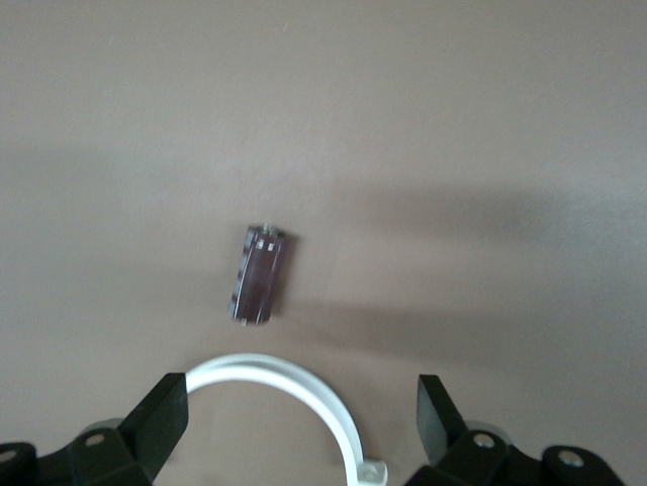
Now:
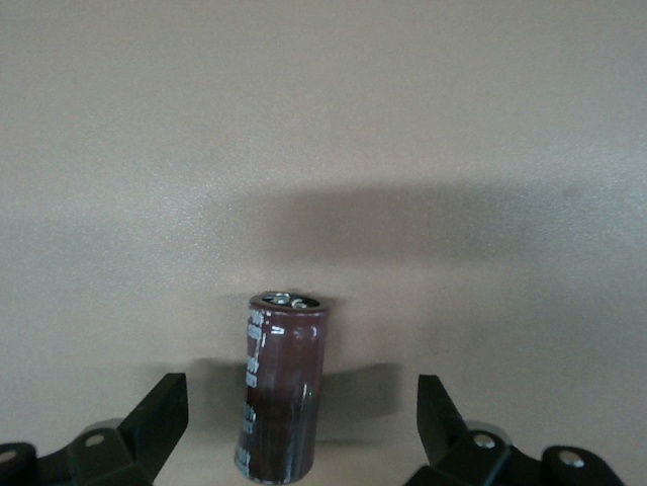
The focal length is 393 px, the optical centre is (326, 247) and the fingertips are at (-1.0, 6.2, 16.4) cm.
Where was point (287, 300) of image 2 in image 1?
[268, 231]
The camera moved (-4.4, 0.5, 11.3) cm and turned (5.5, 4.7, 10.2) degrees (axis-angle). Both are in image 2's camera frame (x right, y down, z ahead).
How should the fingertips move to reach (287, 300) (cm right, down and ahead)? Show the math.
In image 1: (268, 231)
Lens distortion: small
With the camera's turn undone = (268, 231) rotated by (-5.5, -4.7, -10.2) degrees = (236, 282)
Parallax in x = 236 - 287 = -51 px
Pixels from centre = 236 - 326 = -90 px
Depth = (focal length * move right - pixels from centre * move ahead) / parallax = (393 * (-4.4) - (-90) * 11.3) / (-51) = (-1729.2 - (-1017)) / (-51) = -712.2 / (-51) = 14.0 cm
Right of the camera = (x - centre x) * depth / focal length = (287 - 326) * 14.0 / 393 = -1.4 cm
Down from the camera = (y - centre y) * depth / focal length = (300 - 247) * 14.0 / 393 = 1.9 cm
From the fingertips = (right, down, depth) - fingertips = (-1.4, 1.9, 14.0) - (-1.0, 6.2, 16.4) = (-0.4, -4.3, -2.4) cm
Between the fingers? no
